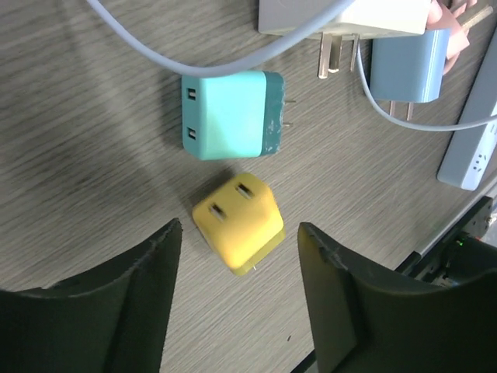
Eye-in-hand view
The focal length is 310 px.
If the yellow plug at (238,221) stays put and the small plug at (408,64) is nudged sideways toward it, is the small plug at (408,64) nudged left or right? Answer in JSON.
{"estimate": "left"}
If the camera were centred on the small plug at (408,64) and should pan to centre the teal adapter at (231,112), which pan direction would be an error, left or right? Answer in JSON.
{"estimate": "right"}
